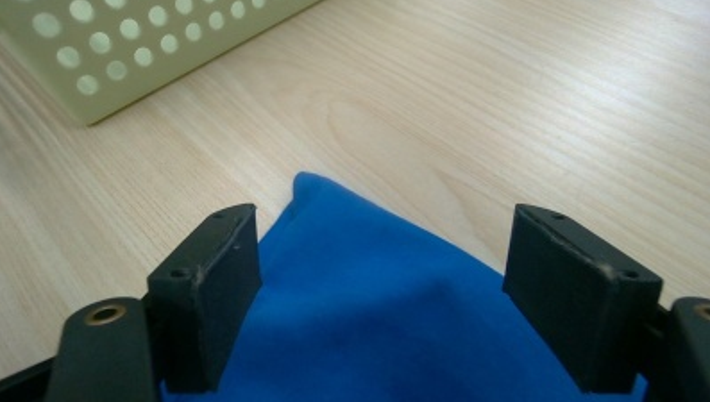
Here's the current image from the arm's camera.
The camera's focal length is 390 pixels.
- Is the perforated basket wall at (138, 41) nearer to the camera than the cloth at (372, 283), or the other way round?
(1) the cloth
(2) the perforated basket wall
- 1
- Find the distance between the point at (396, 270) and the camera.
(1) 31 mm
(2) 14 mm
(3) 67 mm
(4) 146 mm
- 4
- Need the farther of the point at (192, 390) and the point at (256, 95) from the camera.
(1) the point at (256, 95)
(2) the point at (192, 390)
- 1
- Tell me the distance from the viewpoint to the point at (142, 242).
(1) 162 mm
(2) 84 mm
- 1
